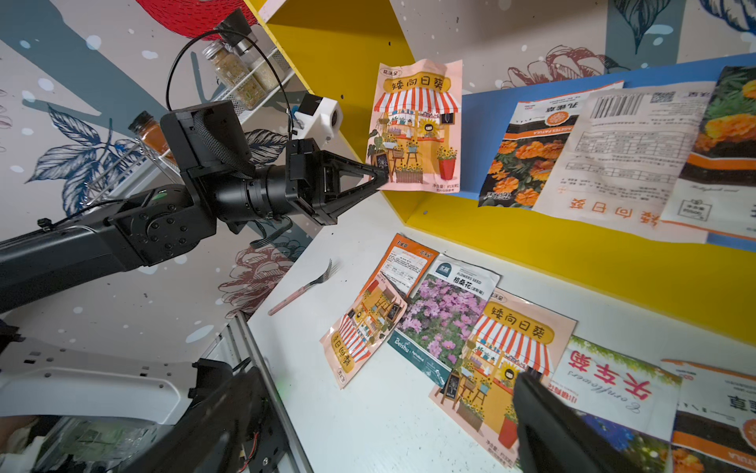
how far in front of the tool tip is the blue board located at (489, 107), along the approach
(1) 15 inches
(2) 27 inches
(3) 48 inches
(1) 15 inches
From the wrist cam's point of view, where is the blue board relative to the gripper's aim, horizontally and vertically?
(1) 7 inches to the left, 3 inches down
(2) 7 inches to the right, 3 inches up
(3) 7 inches to the right, 3 inches down
(4) 7 inches to the left, 3 inches up
(2) 7 inches to the right, 3 inches up
